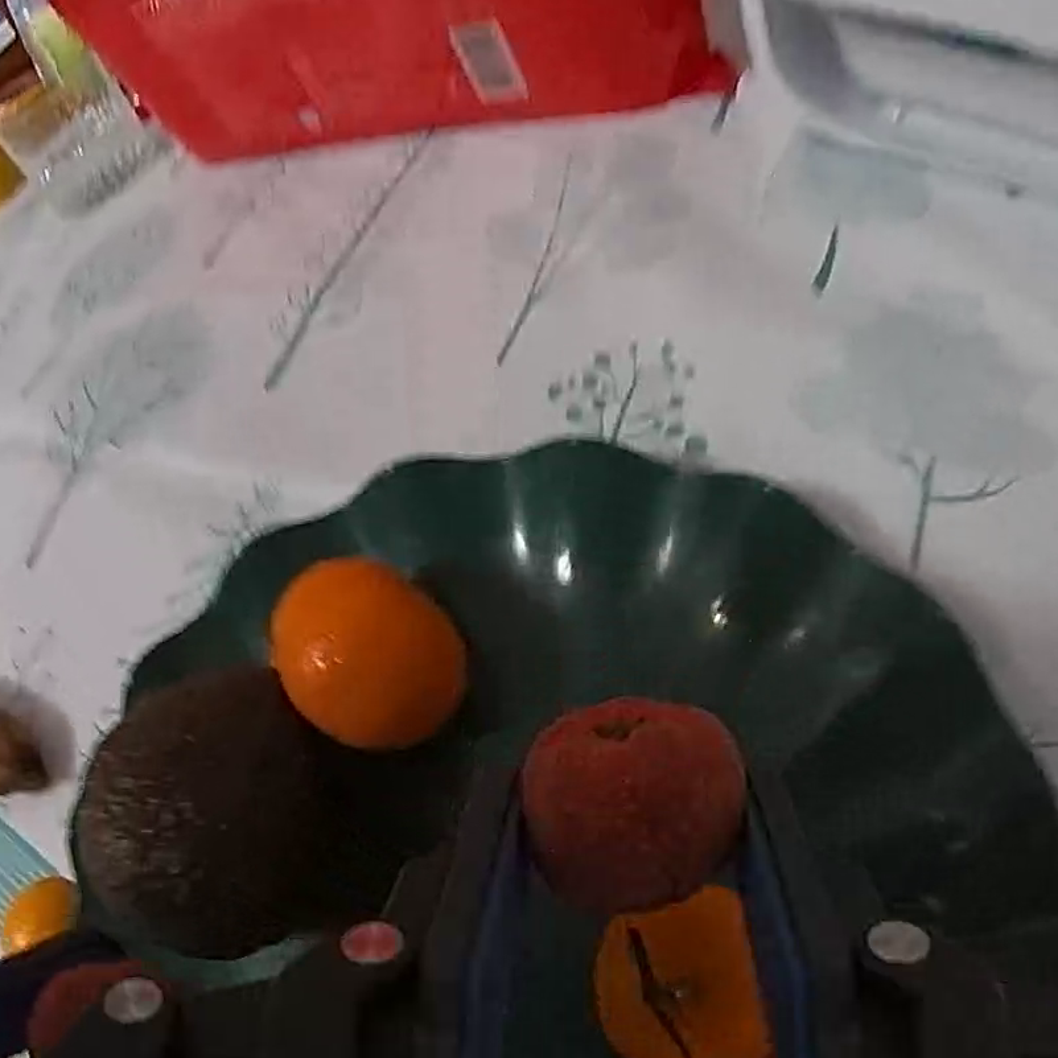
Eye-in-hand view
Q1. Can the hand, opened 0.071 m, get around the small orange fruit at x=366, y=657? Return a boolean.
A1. True

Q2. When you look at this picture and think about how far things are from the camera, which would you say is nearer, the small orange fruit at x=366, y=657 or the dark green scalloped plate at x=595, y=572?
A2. The small orange fruit

